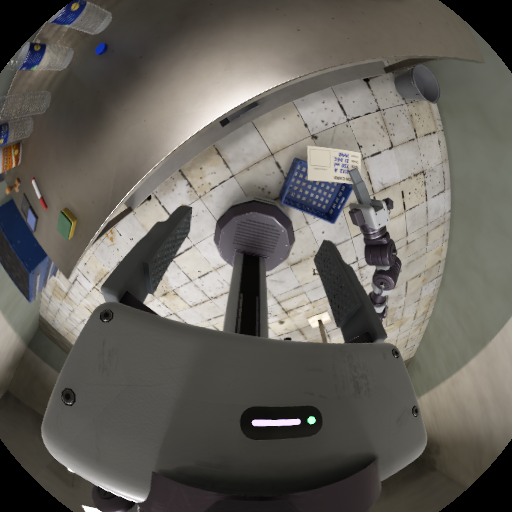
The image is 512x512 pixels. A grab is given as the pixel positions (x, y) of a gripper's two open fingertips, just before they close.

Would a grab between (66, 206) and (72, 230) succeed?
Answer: No

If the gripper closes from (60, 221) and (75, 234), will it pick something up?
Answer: Yes

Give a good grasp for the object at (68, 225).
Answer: [[64, 205], [77, 224]]

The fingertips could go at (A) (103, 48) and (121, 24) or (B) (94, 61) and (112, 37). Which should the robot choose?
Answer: B

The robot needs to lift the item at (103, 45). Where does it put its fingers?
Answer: [[96, 58], [109, 39]]

